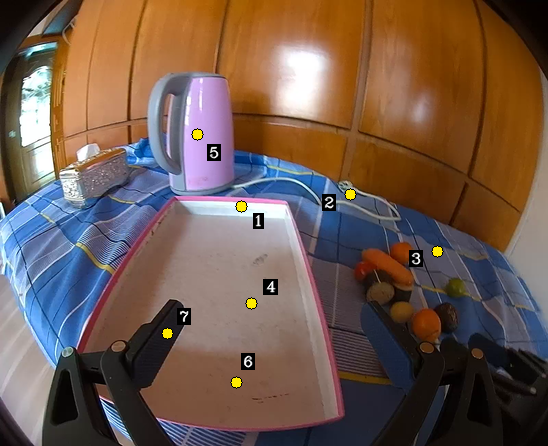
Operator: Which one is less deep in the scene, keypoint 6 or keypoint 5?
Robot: keypoint 6
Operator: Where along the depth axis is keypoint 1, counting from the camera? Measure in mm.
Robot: 327
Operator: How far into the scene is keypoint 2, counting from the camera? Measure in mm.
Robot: 479
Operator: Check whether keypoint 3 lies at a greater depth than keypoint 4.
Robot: Yes
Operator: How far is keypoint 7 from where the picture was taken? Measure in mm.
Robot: 81
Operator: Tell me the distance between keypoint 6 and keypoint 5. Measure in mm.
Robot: 367
